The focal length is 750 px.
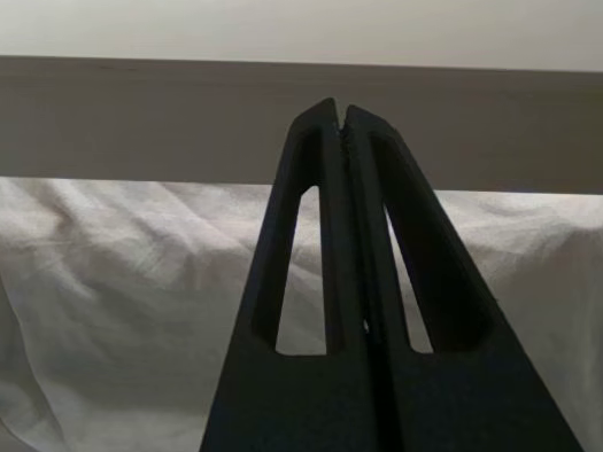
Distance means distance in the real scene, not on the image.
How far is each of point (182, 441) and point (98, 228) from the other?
0.23 meters

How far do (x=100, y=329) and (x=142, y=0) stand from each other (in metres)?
0.42

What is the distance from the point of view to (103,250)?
0.75 metres

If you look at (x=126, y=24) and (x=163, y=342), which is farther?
(x=163, y=342)

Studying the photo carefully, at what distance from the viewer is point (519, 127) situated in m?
0.44

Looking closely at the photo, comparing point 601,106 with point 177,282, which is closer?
point 601,106

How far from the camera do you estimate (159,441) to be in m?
0.79

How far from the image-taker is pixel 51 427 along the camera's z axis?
0.79m

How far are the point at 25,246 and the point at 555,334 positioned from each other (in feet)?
1.71

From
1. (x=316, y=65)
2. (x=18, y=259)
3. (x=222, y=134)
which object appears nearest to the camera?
(x=316, y=65)

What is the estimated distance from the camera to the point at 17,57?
0.41 metres

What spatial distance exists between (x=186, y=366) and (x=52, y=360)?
13.9 centimetres

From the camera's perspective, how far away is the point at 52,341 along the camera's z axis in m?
0.78

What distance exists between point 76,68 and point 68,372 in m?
0.47

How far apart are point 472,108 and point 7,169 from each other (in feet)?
0.96

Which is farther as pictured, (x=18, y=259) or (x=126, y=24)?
(x=18, y=259)

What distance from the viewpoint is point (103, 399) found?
79.8 centimetres

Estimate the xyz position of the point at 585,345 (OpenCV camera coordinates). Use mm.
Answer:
(270, 113, 736)

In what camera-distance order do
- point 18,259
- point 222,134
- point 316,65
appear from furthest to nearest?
1. point 18,259
2. point 222,134
3. point 316,65

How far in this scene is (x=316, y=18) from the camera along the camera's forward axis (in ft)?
1.43

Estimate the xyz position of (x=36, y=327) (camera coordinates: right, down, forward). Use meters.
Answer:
(-0.272, 0.103, 0.769)

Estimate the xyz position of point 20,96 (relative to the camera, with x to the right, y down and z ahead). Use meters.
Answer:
(-0.165, -0.076, 0.430)

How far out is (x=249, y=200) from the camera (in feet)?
2.49
